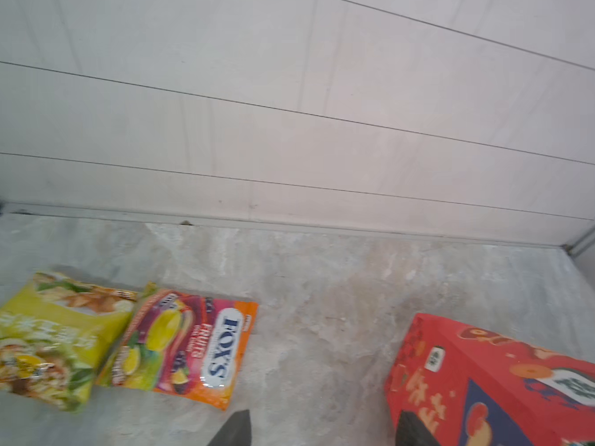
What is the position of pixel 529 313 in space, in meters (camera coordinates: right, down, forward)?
(0.431, 0.157, 0.498)

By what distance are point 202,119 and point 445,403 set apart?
462 mm

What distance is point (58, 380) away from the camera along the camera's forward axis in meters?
0.323

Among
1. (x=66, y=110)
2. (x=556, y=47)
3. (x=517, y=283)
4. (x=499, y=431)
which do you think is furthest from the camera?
(x=517, y=283)

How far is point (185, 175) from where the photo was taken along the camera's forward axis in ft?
1.764

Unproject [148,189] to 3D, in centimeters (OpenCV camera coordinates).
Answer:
(-25.3, -5.1, 55.0)

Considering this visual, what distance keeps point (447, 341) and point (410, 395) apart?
0.078 meters

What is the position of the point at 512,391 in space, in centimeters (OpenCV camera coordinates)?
(15.1, 11.1, 18.5)

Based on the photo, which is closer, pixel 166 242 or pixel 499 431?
pixel 499 431

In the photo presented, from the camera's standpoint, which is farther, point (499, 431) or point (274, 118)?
point (274, 118)

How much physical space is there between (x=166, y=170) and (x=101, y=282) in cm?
19.1

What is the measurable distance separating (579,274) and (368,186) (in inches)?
20.52

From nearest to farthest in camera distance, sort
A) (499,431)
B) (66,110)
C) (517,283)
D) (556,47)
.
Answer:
(499,431)
(556,47)
(66,110)
(517,283)

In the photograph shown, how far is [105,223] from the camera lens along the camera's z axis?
0.501m

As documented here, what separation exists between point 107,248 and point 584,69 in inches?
28.96

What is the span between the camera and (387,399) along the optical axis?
360 mm

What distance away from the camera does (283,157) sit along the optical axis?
51.4 cm

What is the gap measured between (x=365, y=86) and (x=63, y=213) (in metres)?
0.493

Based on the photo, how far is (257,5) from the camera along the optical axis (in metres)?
0.383

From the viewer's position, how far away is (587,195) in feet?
1.853

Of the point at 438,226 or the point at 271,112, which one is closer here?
the point at 271,112

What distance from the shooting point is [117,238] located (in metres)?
0.485

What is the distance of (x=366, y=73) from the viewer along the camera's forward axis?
0.426m
